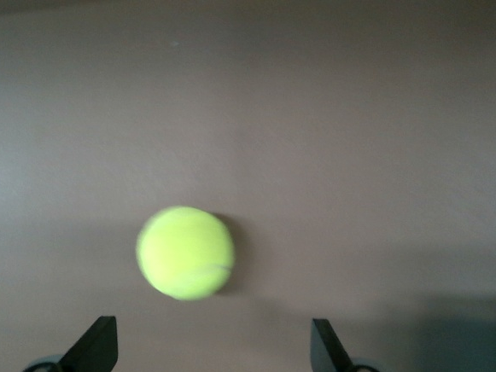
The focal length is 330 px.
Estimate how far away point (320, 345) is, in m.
0.130
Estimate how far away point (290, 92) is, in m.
0.265
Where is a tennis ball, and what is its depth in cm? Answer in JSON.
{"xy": [183, 245], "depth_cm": 23.2}
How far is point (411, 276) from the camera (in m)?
0.246
